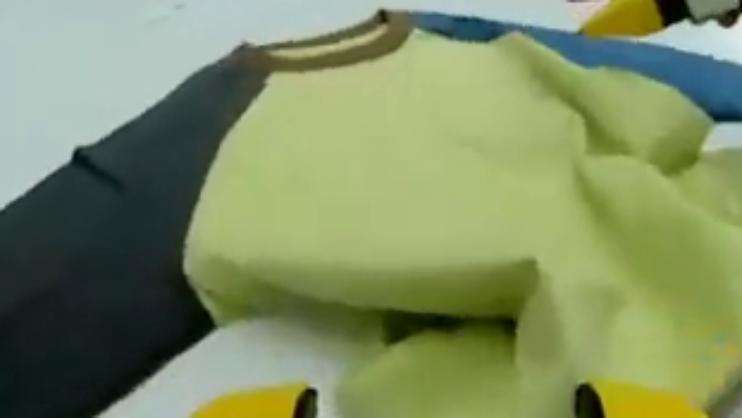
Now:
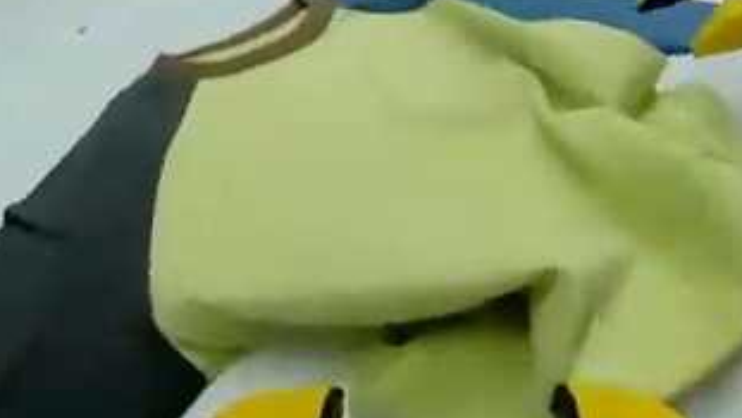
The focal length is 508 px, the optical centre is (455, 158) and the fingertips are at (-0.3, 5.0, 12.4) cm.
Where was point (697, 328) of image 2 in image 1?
[674, 376]
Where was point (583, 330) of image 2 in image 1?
[565, 357]
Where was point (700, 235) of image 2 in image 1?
[694, 288]
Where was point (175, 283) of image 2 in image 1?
[207, 241]
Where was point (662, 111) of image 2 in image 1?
[694, 170]
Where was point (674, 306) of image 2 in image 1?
[654, 351]
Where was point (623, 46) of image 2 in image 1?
[663, 100]
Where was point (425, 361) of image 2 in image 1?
[410, 363]
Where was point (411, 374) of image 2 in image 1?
[395, 373]
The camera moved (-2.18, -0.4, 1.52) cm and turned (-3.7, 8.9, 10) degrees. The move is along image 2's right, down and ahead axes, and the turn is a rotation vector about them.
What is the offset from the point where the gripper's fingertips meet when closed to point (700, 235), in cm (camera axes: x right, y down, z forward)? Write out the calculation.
In image 1: (694, 288)
Lens distortion: significant, but it mostly cancels in the depth
Without the rotation = (694, 288) rotated by (3.7, -8.9, -10) degrees = (616, 213)
Disparity in x = 616 - 700 = -84 px
Pixels from centre = 616 - 455 = 161 px
Depth = (focal length * move right - pixels from centre * move ahead) / disparity = (508 * (-2.18) - 161 * 1.52) / (-84) = (-1107.44 - 244.72) / (-84) = -1352.16 / (-84) = 16.1 cm
Right of the camera ~ 8.5 cm
Down from the camera ~ 2.7 cm
From the fingertips = (right, down, depth) - fingertips = (8.5, 2.7, 16.1) - (-0.3, 5.0, 12.4) = (8.8, -2.3, 3.7) cm
Is that point where the fingertips would close? no
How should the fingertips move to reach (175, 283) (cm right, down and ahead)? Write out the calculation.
In image 1: (207, 241)
Lens distortion: too large to triangulate
Estimated depth ~ 15.4 cm
Right of the camera ~ -9.8 cm
Down from the camera ~ 4.3 cm
From the fingertips = (right, down, depth) - fingertips = (-9.8, 4.3, 15.4) - (-0.3, 5.0, 12.4) = (-9.5, -0.7, 3.0) cm
Is that point where the fingertips would close? no
